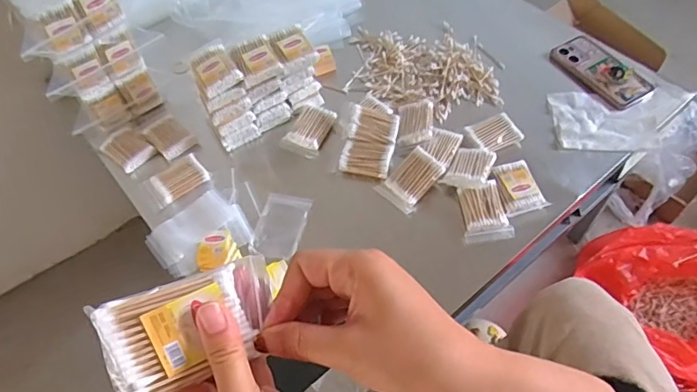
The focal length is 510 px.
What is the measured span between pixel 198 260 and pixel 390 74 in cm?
42.2

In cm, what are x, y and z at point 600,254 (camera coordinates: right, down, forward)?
(51.5, 12.0, 104.8)

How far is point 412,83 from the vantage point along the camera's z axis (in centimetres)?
82.4

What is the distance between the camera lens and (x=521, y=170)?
0.710 metres

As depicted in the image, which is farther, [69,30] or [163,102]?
[163,102]

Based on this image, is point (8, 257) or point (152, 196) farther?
point (8, 257)

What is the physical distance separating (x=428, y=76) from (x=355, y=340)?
0.635 m

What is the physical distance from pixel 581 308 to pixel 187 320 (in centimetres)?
44.9

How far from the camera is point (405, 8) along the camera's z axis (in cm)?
106.3

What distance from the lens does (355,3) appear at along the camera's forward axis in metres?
0.931

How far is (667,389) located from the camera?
19.57 inches

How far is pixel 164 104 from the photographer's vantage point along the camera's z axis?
84.9cm

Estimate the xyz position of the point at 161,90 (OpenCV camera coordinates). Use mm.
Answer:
(-316, -178, 867)

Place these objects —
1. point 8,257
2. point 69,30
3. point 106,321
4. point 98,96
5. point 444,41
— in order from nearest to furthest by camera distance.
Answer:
point 106,321 → point 69,30 → point 98,96 → point 444,41 → point 8,257

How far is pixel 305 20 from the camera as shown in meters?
0.902

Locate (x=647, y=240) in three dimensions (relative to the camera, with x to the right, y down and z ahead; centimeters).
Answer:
(61.7, 9.2, 105.9)

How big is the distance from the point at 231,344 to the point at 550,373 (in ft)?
0.546

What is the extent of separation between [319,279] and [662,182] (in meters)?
1.040

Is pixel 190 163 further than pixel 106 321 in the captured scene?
Yes

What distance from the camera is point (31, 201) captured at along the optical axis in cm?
111.4

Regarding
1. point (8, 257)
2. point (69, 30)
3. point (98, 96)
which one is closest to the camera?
point (69, 30)

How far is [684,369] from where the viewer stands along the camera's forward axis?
34.49 inches

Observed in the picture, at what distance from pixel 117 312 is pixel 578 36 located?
846mm
